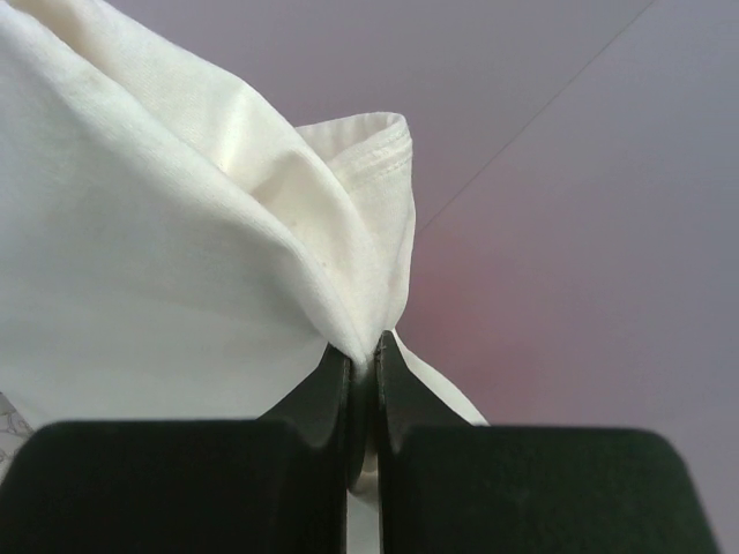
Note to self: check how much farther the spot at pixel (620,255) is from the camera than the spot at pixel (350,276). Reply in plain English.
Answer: From the viewpoint, the spot at pixel (620,255) is farther than the spot at pixel (350,276) by approximately 0.193 m.
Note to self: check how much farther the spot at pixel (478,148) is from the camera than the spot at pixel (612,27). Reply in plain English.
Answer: From the viewpoint, the spot at pixel (478,148) is farther than the spot at pixel (612,27) by approximately 0.075 m.
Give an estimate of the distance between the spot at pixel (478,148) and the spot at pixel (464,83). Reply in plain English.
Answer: The 3D distance between the spot at pixel (478,148) and the spot at pixel (464,83) comes to 0.063 m.
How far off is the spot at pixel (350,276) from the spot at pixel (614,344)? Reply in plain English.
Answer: The estimated distance from the spot at pixel (350,276) to the spot at pixel (614,344) is 0.285 m.
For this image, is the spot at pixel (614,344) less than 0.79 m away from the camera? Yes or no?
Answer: Yes.
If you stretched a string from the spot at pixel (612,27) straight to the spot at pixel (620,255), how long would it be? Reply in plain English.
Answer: Measured in 3D, the distance from the spot at pixel (612,27) to the spot at pixel (620,255) is 0.157 m.
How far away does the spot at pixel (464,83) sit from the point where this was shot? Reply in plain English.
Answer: The depth of the spot at pixel (464,83) is 0.330 m.
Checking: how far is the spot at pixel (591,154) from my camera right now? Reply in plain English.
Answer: The spot at pixel (591,154) sits 0.333 m from the camera.
